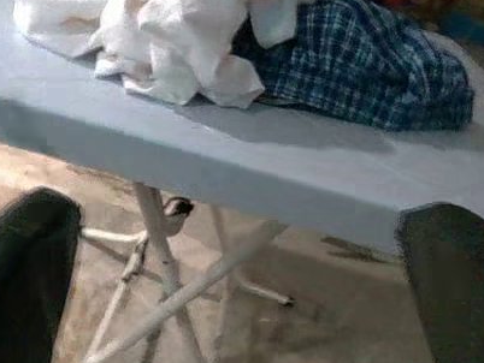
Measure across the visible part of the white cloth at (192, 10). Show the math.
Real size ≈ 24.7 cm
Endpoints: (15, 10), (295, 10)
Size in the image = 295 − 15 = 280 px
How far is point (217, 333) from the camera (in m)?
1.112
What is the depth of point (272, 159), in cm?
35.2
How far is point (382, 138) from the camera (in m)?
0.428
